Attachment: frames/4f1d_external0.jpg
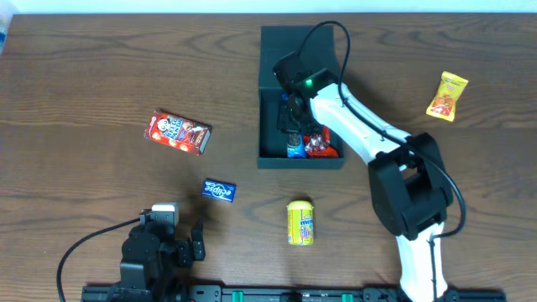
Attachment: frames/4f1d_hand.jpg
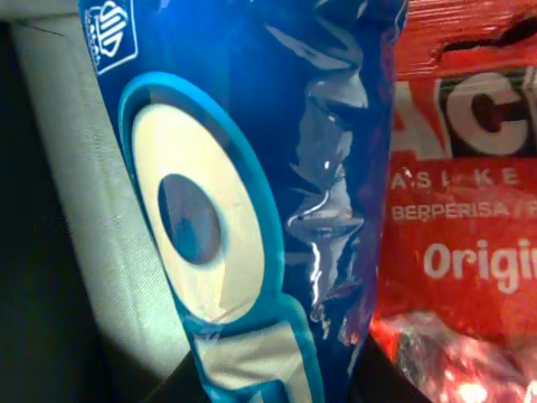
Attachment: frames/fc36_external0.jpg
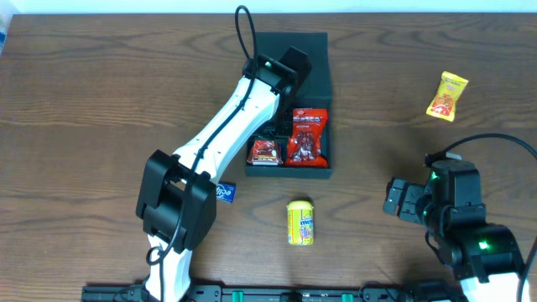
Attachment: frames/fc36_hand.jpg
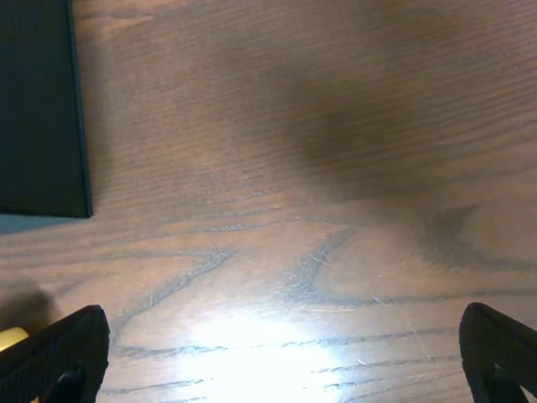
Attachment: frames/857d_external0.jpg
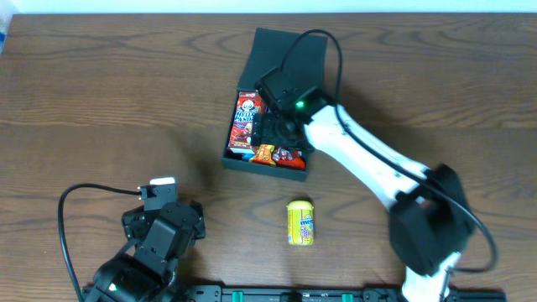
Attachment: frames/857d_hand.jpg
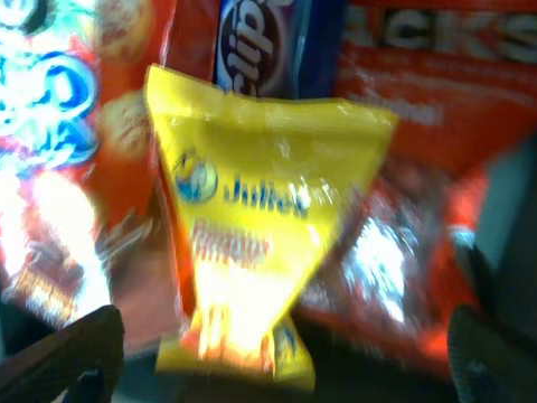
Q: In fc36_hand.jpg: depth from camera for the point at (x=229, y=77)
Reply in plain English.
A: Maybe 25.8 centimetres.
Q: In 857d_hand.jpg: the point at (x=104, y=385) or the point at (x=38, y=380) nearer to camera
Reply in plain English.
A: The point at (x=38, y=380) is closest.
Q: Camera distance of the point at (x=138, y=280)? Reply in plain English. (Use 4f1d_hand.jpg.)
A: I'd say 13.9 centimetres.
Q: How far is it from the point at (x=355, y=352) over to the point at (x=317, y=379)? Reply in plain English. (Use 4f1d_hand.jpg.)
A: It's about 0.8 centimetres.
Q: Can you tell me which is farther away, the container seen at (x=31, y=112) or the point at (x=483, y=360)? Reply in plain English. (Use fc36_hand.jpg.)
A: The container seen at (x=31, y=112).
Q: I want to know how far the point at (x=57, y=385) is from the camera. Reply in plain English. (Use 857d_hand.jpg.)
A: It's about 7.3 centimetres away.
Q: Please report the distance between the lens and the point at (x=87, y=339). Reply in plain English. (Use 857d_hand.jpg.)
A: Estimated at 8.2 centimetres.
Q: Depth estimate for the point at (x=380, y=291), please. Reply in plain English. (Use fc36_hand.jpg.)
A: It's about 23.1 centimetres away.
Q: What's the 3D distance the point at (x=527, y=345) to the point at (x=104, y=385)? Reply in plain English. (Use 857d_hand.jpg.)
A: Roughly 9.5 centimetres.
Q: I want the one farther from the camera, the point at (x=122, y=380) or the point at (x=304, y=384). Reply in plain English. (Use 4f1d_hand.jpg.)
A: The point at (x=122, y=380) is the farther one.
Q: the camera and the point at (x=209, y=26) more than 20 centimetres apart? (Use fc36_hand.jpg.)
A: Yes.
